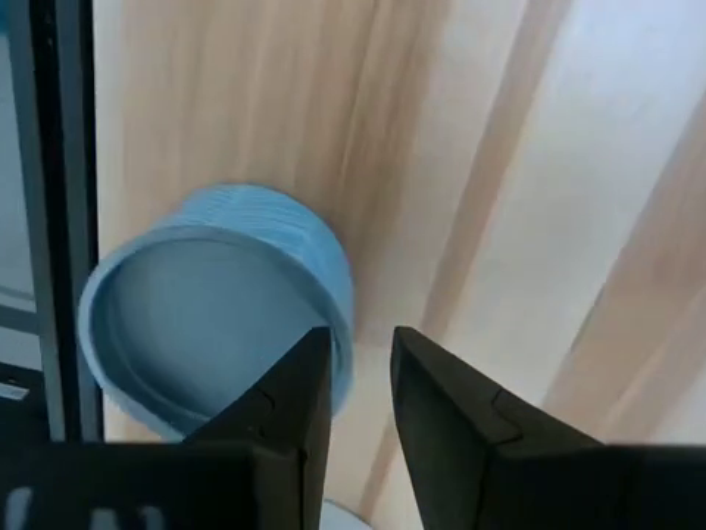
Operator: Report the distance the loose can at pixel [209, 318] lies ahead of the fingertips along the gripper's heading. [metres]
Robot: Around 0.013 metres
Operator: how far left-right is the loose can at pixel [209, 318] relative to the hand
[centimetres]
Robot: Left by 3.8 centimetres
